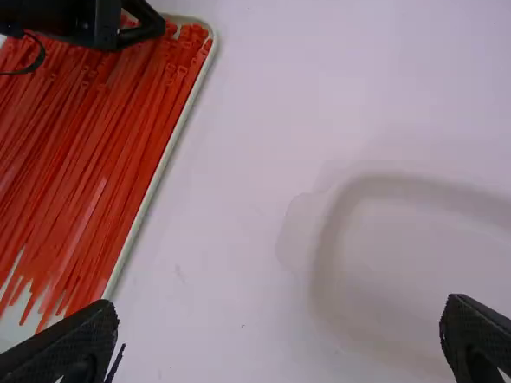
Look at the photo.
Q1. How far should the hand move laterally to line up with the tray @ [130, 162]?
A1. 5.8 inches left

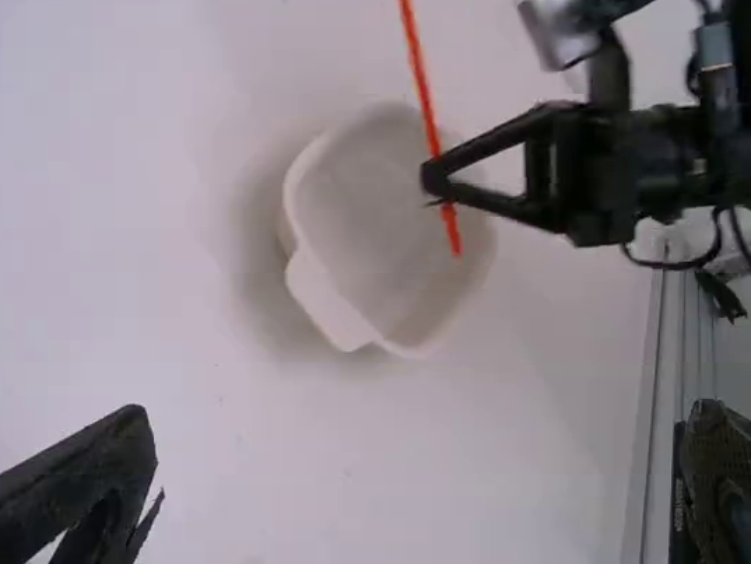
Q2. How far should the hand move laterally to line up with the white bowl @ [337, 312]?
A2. 1.7 inches left

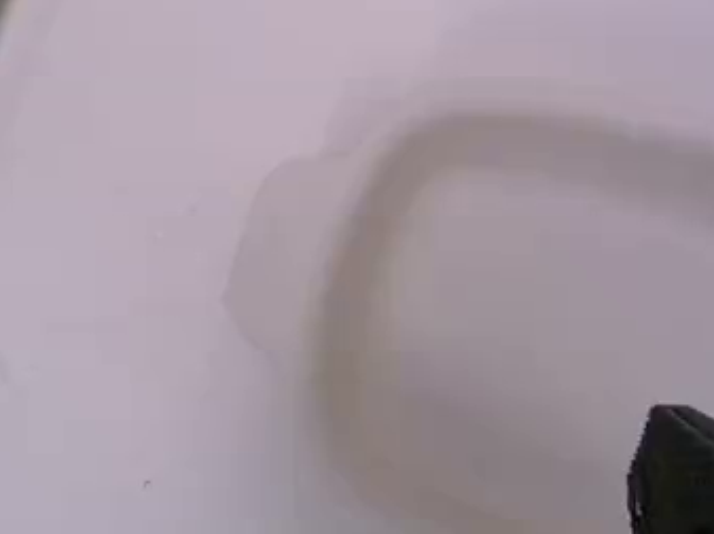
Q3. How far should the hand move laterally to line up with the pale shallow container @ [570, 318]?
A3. 4.4 inches right

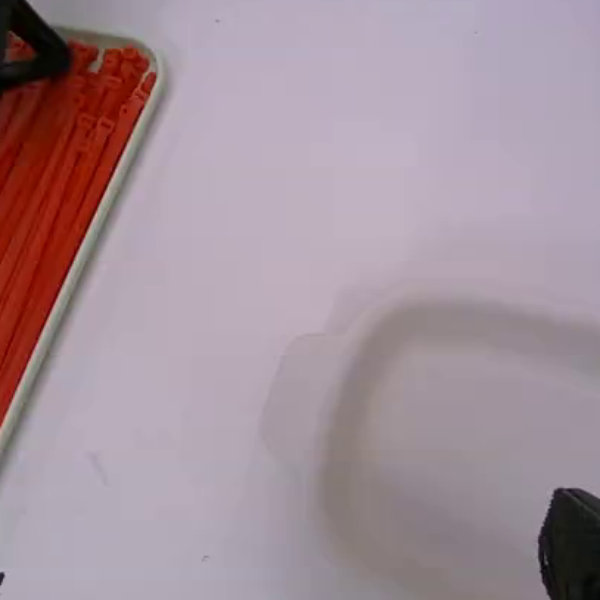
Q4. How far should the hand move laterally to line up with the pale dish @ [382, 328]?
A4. 2.1 inches right

